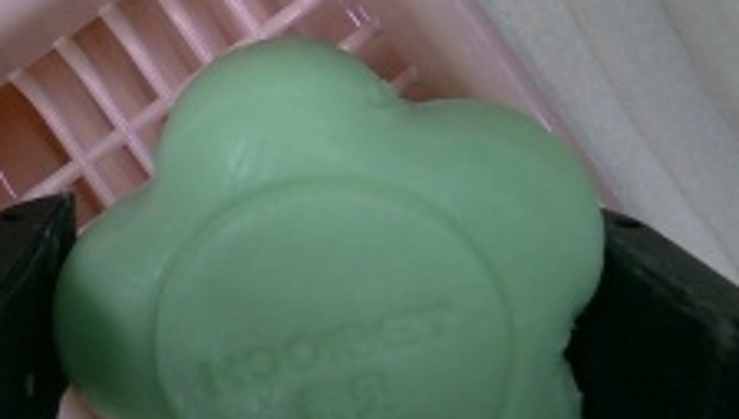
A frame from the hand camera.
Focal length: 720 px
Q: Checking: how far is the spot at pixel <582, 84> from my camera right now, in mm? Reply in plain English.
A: I'd say 136 mm.
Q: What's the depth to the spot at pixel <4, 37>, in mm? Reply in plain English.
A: Close to 94 mm.
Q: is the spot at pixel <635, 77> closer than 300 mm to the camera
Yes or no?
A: Yes.
